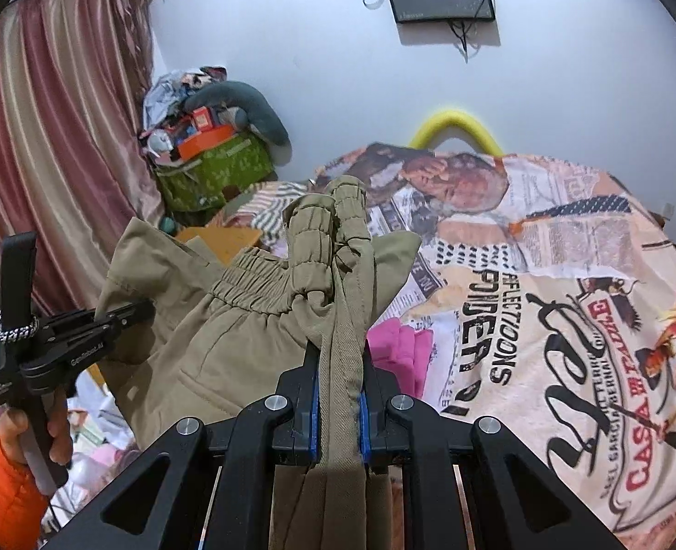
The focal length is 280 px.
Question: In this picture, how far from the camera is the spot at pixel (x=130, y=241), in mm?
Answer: 238 mm

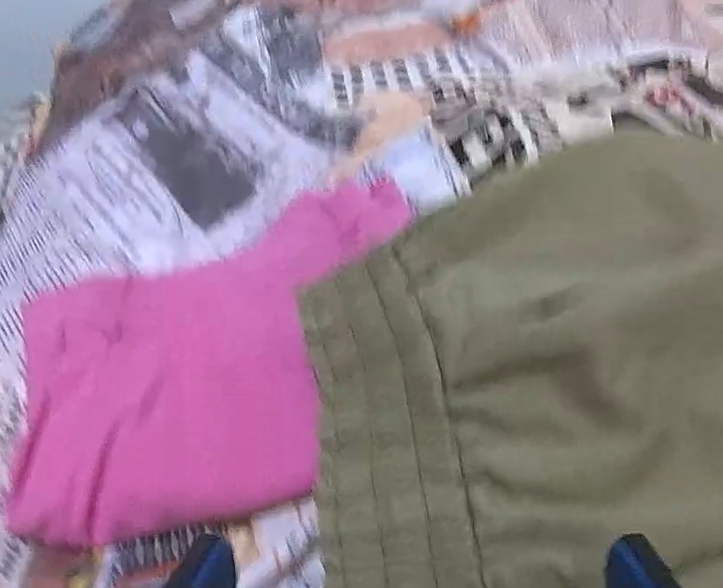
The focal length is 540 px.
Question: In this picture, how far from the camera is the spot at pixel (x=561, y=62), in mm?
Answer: 408 mm

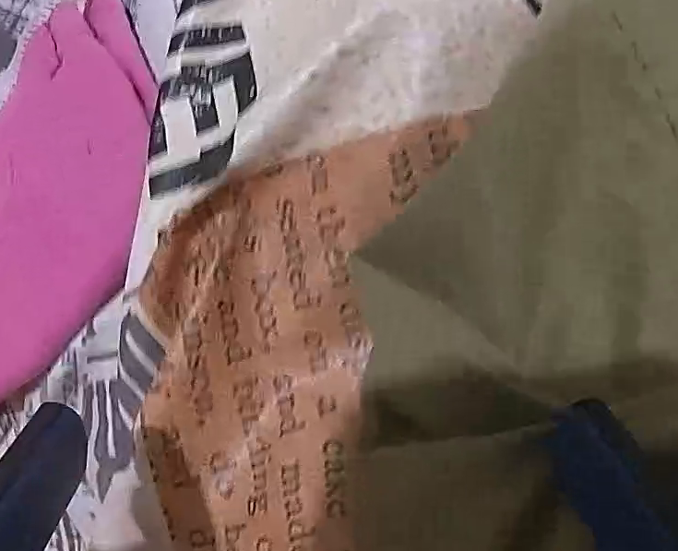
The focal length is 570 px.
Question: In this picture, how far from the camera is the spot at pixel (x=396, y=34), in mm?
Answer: 138 mm

